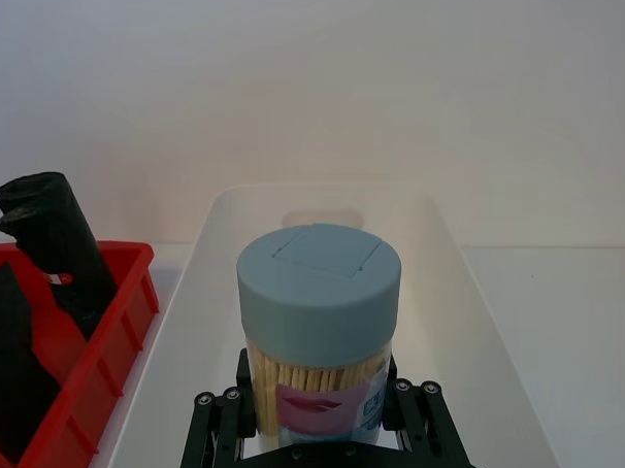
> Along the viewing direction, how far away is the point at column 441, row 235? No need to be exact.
approximately 13 in
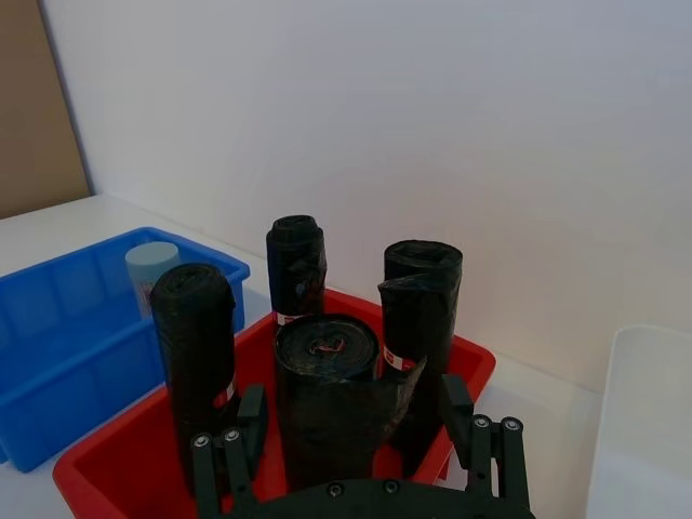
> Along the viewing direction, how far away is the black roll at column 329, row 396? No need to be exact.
approximately 7 in
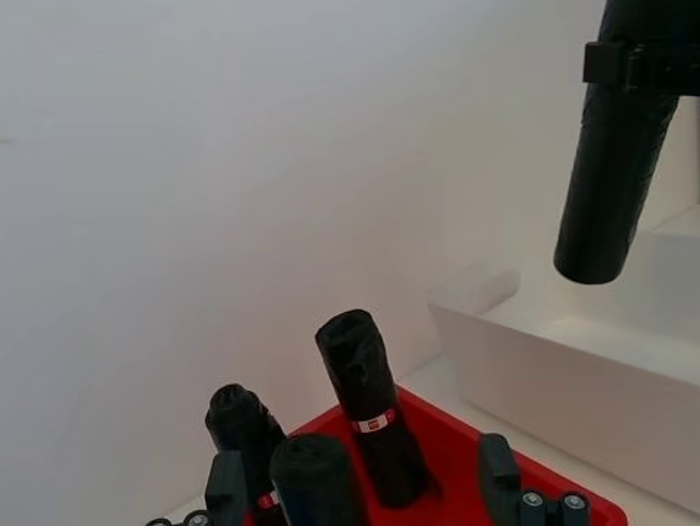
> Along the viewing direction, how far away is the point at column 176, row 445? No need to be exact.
approximately 20 in
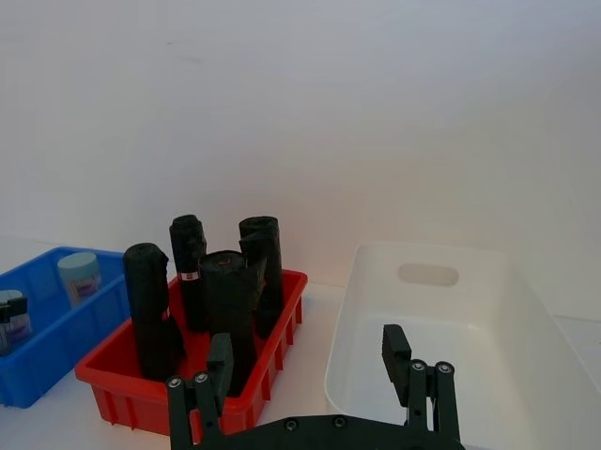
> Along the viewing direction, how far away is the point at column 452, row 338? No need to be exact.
approximately 19 in
